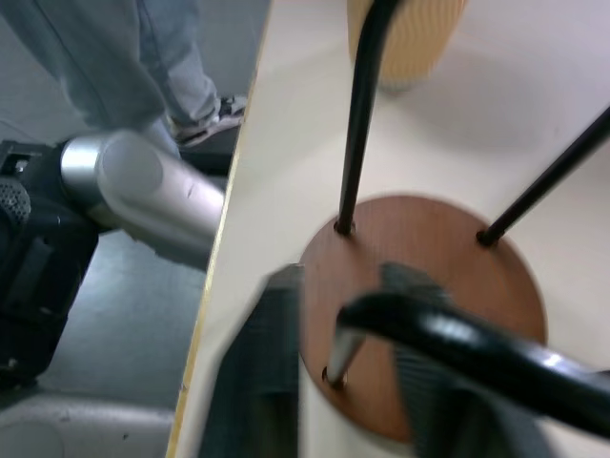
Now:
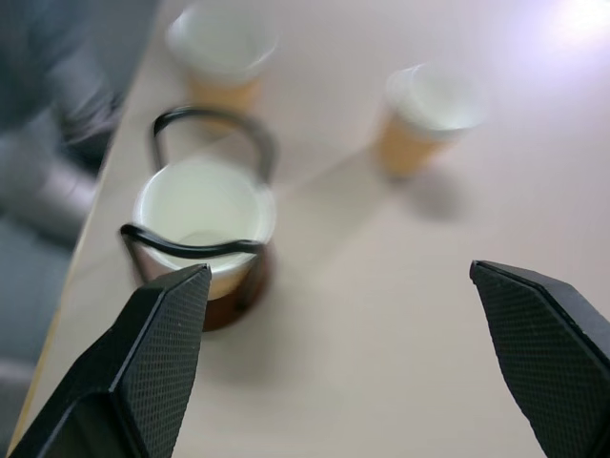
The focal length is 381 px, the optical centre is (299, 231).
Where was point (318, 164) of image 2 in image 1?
[575, 120]
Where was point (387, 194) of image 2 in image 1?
out of view
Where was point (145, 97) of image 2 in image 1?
[286, 43]
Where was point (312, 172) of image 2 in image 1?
[566, 134]
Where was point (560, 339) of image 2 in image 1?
on the gripper
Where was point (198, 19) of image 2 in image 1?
out of view
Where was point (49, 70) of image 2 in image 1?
[168, 70]
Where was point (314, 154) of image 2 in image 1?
[563, 104]
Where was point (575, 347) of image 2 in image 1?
on the gripper
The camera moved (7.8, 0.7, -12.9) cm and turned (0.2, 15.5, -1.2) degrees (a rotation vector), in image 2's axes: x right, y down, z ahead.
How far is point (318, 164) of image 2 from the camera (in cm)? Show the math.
Match in image 1: (575, 120)
Lens distortion: small
Corrected for the turn = (575, 120) rotated by (-0.2, -15.5, 1.2) degrees = (443, 140)
Disparity in x = 443 - 318 = 125 px
Pixels from centre = 443 - 299 = 144 px
Depth = (focal length × move right - pixels from centre × move ahead) / disparity = (381 × 7.8 - 144 × (-12.9)) / 125 = (2971.8 - (-1857.6)) / 125 = 4829.4 / 125 = 38.6 cm
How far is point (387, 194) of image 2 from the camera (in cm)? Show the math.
Match in image 1: out of view, so can't triangulate
Depth by eye ≈ 38.5 cm
